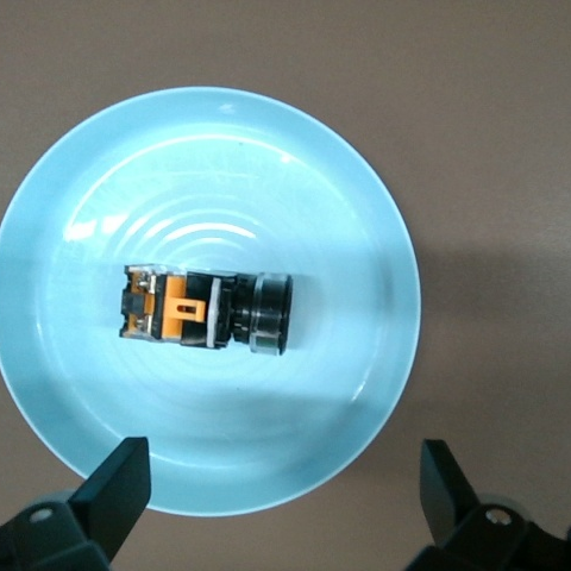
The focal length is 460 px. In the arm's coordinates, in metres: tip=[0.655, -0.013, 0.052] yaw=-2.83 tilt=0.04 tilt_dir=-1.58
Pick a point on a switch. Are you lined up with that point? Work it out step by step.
Switch: at (202, 309)
Going straight down, the gripper lands at: (290, 418)
Offset right in the image ≈ -0.032 m
Offset up in the image ≈ 0.054 m
Image right, in the arm's axes = (cos(yaw), sin(yaw)) = (cos(-2.83), sin(-2.83)) = (-0.952, -0.307)
Image up, in the arm's axes = (-sin(yaw), cos(yaw)) = (0.307, -0.952)
Move = offset right × image right + offset up × image up = -0.032 × (-0.952, -0.307) + 0.054 × (0.307, -0.952) = (0.047, -0.042) m
Goal = tip + move = (0.655, -0.013) + (0.047, -0.042) = (0.702, -0.055) m
Distance to move = √(0.047² + (-0.042)²) = 0.063 m
Lined up (within 0.02 m)? 0.063 ≥ 0.02, so no
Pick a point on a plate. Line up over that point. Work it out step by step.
Plate: at (61, 227)
Going straight down, the gripper lands at: (290, 418)
Offset right in the image ≈ -0.100 m
Offset up in the image ≈ 0.090 m
Image right, in the arm's axes = (cos(yaw), sin(yaw)) = (cos(-2.83), sin(-2.83)) = (-0.952, -0.307)
Image up, in the arm's axes = (-sin(yaw), cos(yaw)) = (0.307, -0.952)
Move = offset right × image right + offset up × image up = -0.100 × (-0.952, -0.307) + 0.090 × (0.307, -0.952) = (0.123, -0.055) m
Goal = tip + move = (0.655, -0.013) + (0.123, -0.055) = (0.778, -0.068) m
Distance to move = √(0.123² + (-0.055)²) = 0.135 m
Lined up to begin with (within 0.02 m)? 0.135 ≥ 0.02, so no
